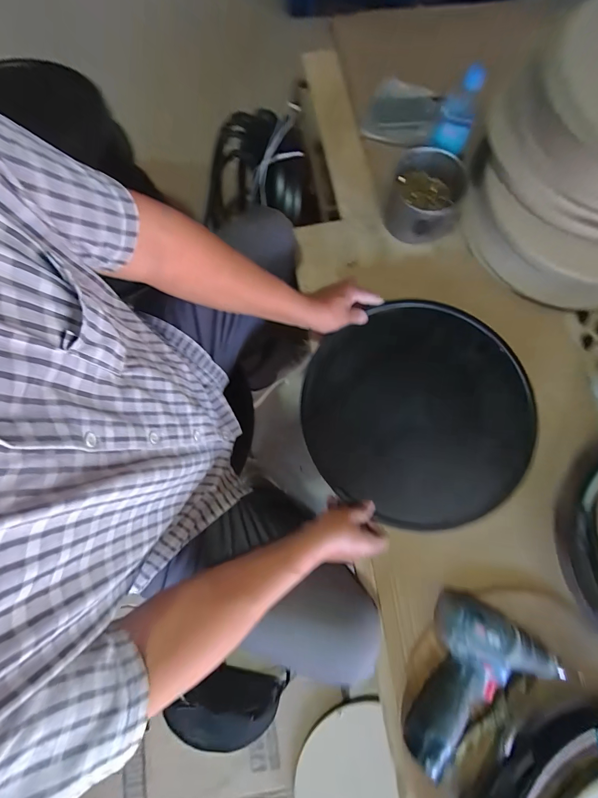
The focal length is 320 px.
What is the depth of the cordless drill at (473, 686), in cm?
45.4
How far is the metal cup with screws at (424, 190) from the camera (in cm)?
61.9
